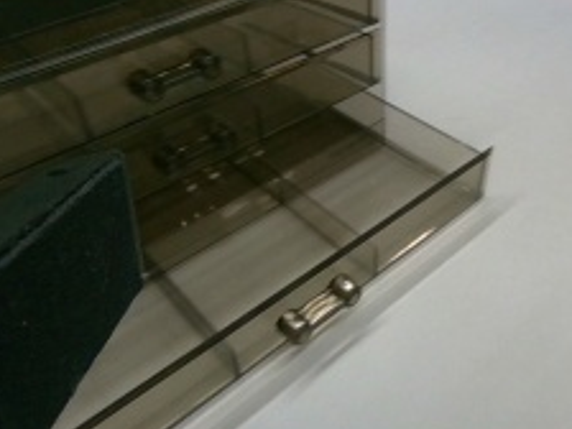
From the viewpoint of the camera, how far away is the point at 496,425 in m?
0.180

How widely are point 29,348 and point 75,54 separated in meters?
0.148

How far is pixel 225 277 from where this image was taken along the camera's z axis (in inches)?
9.73

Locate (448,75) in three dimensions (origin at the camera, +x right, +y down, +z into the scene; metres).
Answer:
(0.114, -0.098, 0.374)

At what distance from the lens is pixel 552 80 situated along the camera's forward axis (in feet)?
1.167

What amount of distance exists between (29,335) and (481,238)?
0.707 ft

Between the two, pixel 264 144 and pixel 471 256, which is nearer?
pixel 471 256

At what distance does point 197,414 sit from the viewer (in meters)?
0.200

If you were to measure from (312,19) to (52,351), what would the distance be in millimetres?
205

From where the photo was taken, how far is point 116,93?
0.684 feet

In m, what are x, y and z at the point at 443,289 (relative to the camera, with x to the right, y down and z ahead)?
(0.067, 0.032, 0.229)

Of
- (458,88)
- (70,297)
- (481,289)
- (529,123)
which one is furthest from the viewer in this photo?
(458,88)

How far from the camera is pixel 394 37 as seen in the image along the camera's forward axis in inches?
16.94

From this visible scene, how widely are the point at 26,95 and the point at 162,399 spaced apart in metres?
0.109

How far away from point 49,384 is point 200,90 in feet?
0.551

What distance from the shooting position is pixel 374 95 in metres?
0.294

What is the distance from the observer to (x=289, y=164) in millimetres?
300

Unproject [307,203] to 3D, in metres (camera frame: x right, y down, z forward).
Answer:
(0.012, -0.006, 0.277)

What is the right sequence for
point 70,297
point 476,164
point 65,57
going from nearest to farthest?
point 70,297
point 65,57
point 476,164

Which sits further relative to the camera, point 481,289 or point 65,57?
point 481,289

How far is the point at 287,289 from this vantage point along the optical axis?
201 mm

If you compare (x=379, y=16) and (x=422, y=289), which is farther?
(x=379, y=16)

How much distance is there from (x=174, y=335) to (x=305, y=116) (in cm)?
11.8
